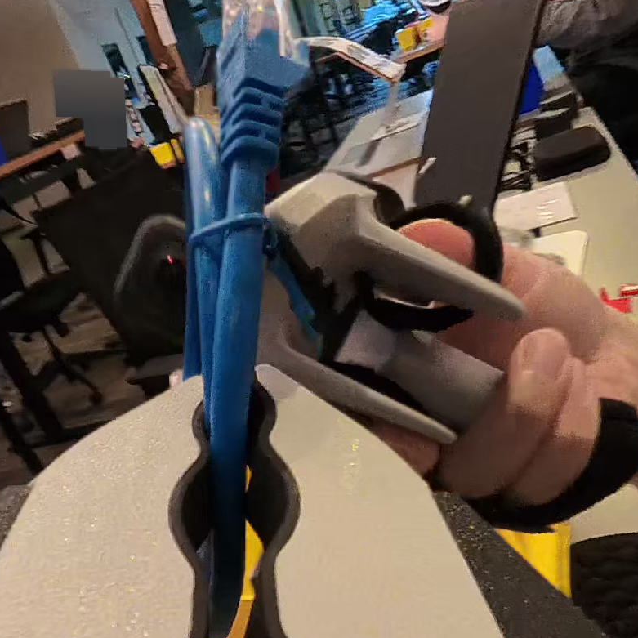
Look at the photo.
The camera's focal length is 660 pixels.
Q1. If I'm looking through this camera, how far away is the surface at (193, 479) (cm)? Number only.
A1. 9.3

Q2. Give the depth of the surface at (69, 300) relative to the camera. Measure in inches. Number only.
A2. 117.6

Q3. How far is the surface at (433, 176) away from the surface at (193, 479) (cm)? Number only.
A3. 101.8

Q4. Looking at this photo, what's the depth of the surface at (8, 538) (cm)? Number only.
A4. 7.8

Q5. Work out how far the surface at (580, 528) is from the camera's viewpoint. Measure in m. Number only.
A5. 0.490

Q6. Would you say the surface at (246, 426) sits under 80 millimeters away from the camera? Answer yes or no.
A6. No

